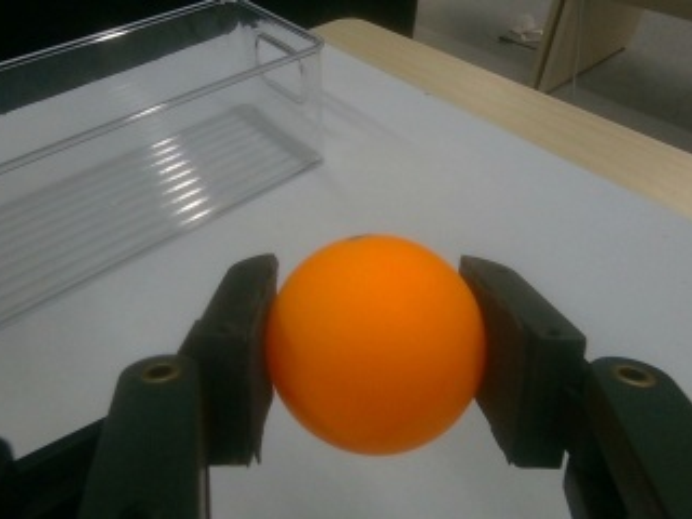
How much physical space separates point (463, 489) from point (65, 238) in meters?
0.227

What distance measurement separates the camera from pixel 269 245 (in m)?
0.245

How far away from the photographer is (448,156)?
296mm

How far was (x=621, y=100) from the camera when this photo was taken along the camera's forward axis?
165.5cm

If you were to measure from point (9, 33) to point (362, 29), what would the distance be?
774mm

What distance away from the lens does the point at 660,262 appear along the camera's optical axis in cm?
23.9

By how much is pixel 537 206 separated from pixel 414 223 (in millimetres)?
71

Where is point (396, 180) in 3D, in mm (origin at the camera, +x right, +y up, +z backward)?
(30, 47, -280)

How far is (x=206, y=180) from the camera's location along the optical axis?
0.903 feet

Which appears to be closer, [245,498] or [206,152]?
[245,498]

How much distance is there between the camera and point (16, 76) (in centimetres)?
23.5

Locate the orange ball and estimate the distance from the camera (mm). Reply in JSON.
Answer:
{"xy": [375, 342], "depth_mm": 66}

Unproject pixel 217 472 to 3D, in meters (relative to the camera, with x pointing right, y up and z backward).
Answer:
(-0.047, -0.078, -0.169)

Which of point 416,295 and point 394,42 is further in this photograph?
point 394,42

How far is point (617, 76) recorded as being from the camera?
5.764ft

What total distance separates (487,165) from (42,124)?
261 millimetres

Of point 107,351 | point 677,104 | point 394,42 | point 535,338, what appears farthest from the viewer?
point 677,104

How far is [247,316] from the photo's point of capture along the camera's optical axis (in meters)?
0.067
